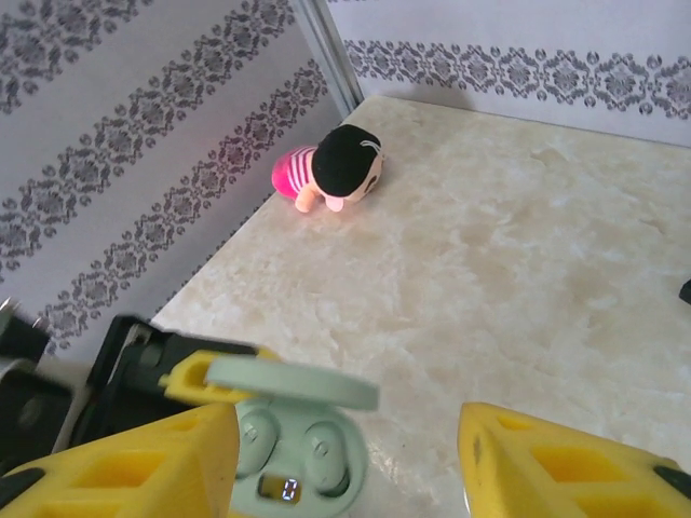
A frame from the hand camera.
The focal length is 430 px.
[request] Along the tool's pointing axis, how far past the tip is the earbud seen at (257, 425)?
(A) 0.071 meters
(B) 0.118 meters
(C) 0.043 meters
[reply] (C)
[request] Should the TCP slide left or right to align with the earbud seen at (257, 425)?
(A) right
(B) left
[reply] (B)
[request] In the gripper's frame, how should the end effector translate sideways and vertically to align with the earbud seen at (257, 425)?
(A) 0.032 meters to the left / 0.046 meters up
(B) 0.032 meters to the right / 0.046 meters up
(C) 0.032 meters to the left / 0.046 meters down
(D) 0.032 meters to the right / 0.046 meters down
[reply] (C)
